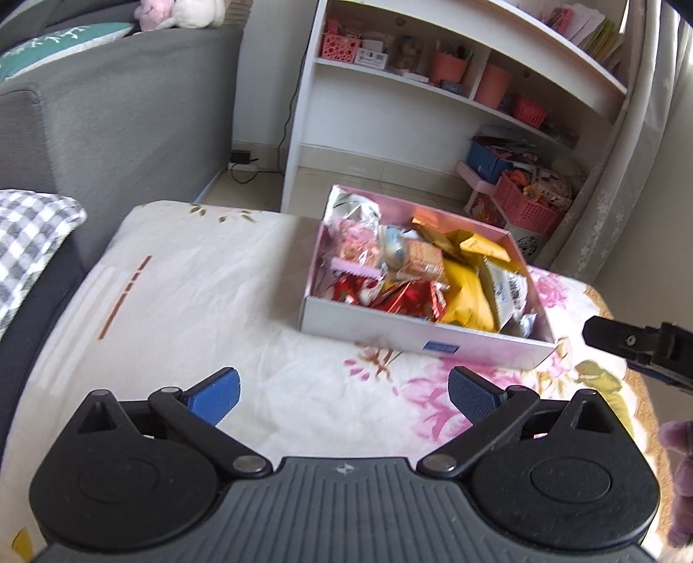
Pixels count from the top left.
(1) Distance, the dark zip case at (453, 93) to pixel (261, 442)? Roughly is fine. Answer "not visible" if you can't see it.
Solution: not visible
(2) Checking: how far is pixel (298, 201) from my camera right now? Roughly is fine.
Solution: about 101 cm
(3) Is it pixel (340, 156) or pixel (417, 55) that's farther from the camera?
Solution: pixel (340, 156)
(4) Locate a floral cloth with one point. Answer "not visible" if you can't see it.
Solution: (208, 295)
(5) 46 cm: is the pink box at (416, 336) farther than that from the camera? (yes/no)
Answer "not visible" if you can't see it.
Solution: no
